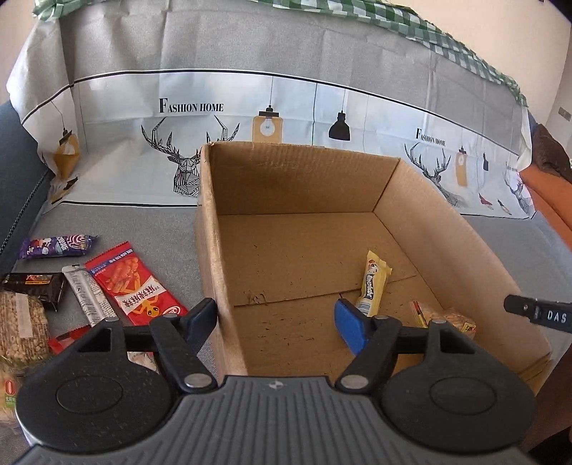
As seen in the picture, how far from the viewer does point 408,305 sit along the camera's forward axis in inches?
11.32

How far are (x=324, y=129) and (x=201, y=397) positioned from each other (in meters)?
0.569

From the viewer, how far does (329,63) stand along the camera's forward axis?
0.465m

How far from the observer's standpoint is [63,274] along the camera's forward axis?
9.14 inches

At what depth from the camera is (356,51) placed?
46.2 centimetres

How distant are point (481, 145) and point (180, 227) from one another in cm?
94.5

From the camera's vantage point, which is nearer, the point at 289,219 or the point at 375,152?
the point at 289,219

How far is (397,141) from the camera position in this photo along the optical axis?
0.595 meters

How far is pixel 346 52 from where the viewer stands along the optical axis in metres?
0.460

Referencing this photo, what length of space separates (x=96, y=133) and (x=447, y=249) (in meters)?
0.597

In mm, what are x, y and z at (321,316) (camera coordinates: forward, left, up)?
(260, -44, -78)

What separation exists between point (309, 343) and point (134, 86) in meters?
0.486

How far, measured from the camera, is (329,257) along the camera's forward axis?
12.57 inches

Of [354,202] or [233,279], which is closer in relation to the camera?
[233,279]

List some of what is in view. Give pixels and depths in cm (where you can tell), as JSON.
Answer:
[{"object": "grain cake", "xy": [21, 322]}, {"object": "red packet", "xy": [134, 286], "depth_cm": 25.3}, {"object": "dark bar", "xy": [36, 286]}, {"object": "yellow bar", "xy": [374, 283], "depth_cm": 27.5}, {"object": "silver stick", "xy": [86, 290], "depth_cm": 22.7}, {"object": "purple wrapper", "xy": [55, 246], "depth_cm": 24.1}]

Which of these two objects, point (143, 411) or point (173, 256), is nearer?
point (143, 411)

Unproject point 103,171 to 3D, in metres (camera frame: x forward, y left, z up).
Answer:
(0.376, 0.301, 0.117)

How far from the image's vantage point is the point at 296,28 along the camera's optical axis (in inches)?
15.96
